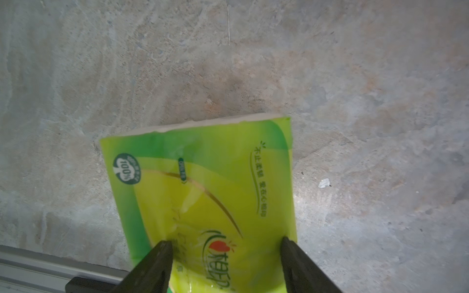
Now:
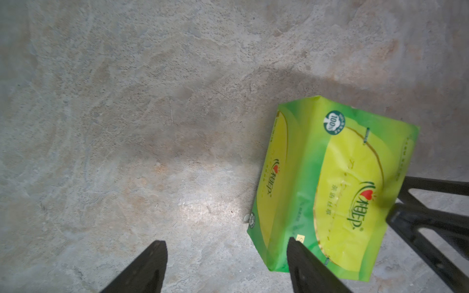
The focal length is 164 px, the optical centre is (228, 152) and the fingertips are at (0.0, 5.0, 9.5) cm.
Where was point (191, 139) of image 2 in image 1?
[253, 64]
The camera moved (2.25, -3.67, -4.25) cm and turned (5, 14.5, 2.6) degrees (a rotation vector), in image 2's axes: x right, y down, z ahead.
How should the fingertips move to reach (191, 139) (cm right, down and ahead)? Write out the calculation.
Match in image 1: (253, 64)
Lens distortion: small
With the camera's turn undone = (253, 64) rotated by (-5, -14.5, -2.6) degrees = (208, 82)
Parallax in y = 82 - 139 = -57 px
Pixels from centre = 82 - 152 = -70 px
Depth = (focal length * move down - pixels from centre * move ahead) / parallax = (164 * (-3.67) - (-70) * (-4.25)) / (-57) = (-601.88 - 297.5) / (-57) = -899.38 / (-57) = 15.8 cm
Right of the camera = (x - centre x) * depth / focal length = (191 - 228) * 15.8 / 164 = -3.6 cm
Down from the camera = (y - centre y) * depth / focal length = (139 - 152) * 15.8 / 164 = -1.3 cm
From the fingertips = (right, down, depth) - fingertips = (-3.6, -1.3, 15.8) - (0.0, 5.0, 9.5) = (-3.6, -6.3, 6.3) cm
Would closing now pinch that exact spot? no
